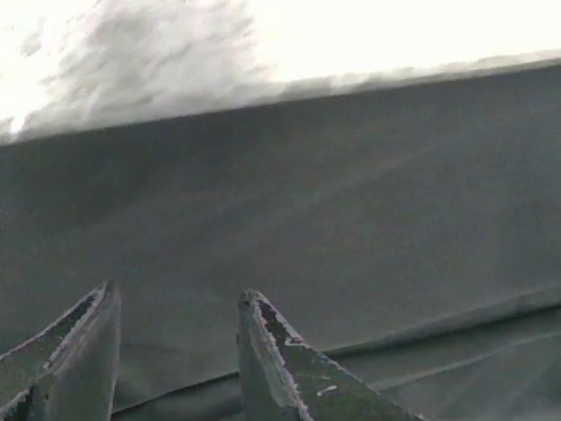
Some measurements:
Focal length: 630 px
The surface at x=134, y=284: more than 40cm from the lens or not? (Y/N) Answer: N.
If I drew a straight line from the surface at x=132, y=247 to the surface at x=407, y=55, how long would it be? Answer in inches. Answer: Close to 3.8in.
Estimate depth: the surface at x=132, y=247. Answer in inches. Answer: Looks like 7.2in.
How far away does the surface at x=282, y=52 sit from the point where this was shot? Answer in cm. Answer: It's 17.1cm away.
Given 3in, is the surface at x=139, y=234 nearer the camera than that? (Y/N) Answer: N.
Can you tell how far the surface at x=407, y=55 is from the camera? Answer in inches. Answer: 7.4in or so.
